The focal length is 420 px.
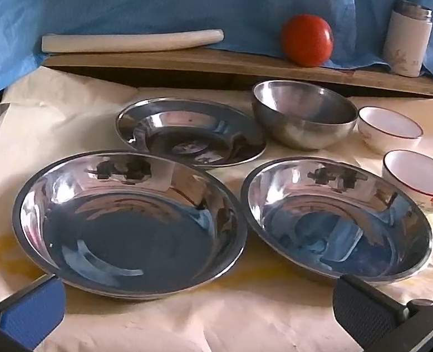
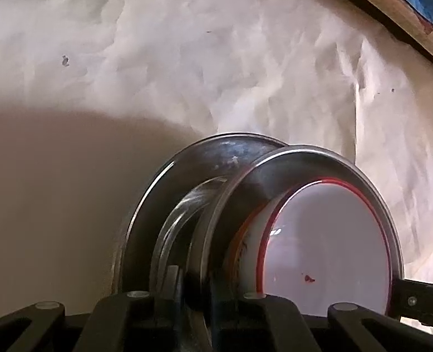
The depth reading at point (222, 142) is 0.200m.
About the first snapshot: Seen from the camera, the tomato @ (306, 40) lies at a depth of 0.503m.
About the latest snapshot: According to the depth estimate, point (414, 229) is 0.333m from the camera.
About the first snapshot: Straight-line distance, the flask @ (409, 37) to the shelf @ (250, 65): 0.252m.
